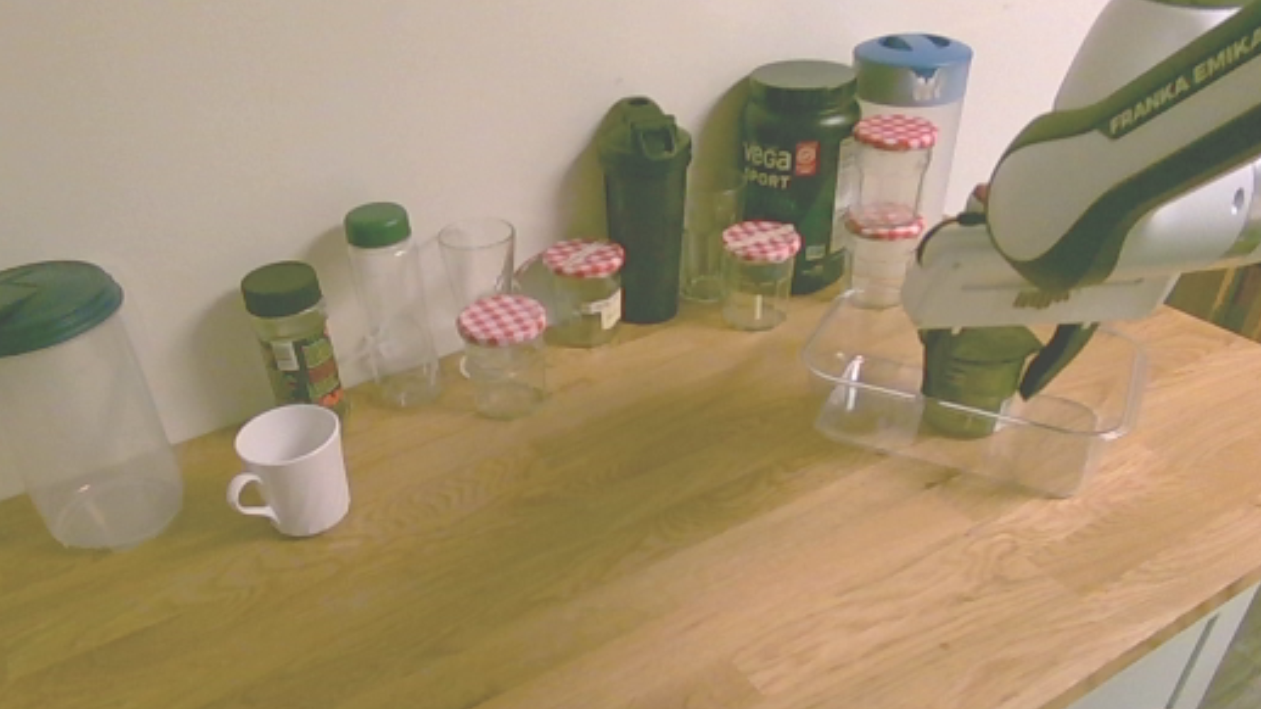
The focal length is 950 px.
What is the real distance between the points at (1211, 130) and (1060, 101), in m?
0.200
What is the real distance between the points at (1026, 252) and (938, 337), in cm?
23.0
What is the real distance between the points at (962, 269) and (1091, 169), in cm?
19.6
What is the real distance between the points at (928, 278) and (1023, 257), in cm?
15.5
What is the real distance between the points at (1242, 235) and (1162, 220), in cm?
5.9
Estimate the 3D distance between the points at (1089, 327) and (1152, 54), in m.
0.251
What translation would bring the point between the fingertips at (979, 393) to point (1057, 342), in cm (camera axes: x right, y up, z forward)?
4.1, 3.8, -5.1
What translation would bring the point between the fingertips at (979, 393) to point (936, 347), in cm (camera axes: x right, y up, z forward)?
-5.7, 3.4, -5.0
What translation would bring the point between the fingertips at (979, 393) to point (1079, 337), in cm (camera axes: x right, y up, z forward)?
5.3, 4.0, -6.3
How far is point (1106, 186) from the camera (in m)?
0.486
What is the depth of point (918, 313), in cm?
71.7
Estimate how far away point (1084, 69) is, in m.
0.587
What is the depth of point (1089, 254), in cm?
51.0
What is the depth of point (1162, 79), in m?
0.450
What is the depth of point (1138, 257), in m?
0.520
